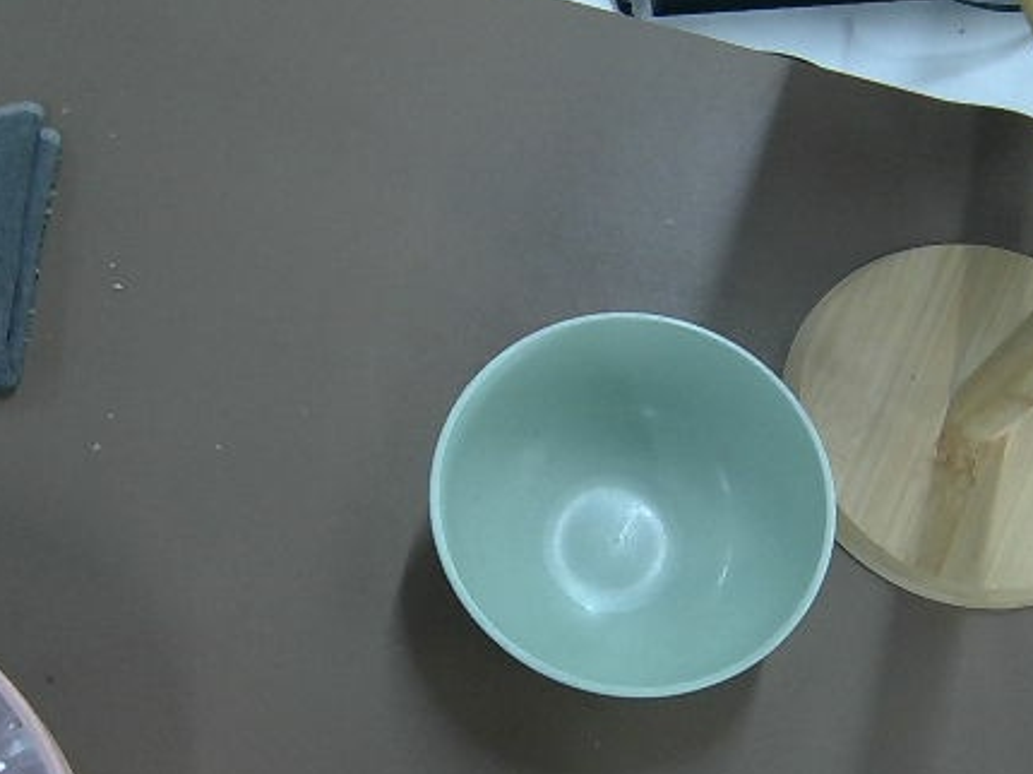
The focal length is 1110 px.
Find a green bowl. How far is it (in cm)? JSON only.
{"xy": [633, 484], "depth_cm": 41.7}
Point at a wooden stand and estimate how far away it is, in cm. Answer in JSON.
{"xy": [974, 383], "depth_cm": 40.7}
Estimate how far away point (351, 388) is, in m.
0.435
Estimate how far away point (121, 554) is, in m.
0.412
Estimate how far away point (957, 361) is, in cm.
43.6
